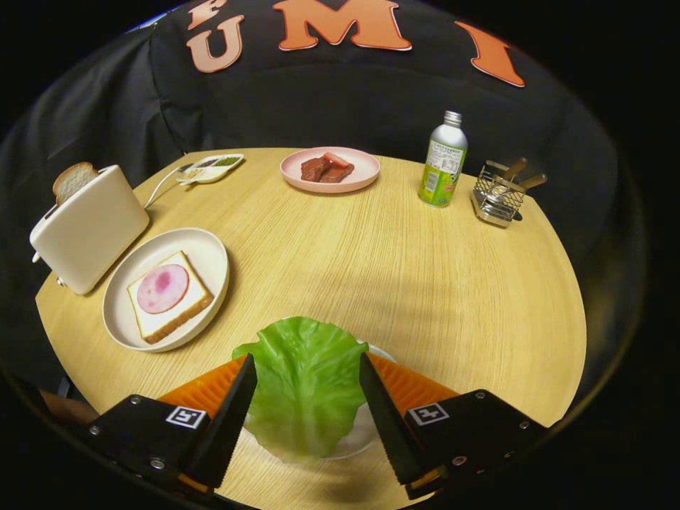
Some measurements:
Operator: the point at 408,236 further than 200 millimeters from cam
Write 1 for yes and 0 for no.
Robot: 1
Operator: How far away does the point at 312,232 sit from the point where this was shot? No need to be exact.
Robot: Approximately 32 centimeters.
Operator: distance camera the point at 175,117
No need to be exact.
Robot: Around 69 centimeters.
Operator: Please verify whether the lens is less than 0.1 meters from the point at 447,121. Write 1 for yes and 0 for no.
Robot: 0
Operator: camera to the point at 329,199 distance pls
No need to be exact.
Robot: 37 centimeters, roughly.
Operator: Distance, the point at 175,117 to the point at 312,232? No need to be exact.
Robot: Approximately 108 centimeters.
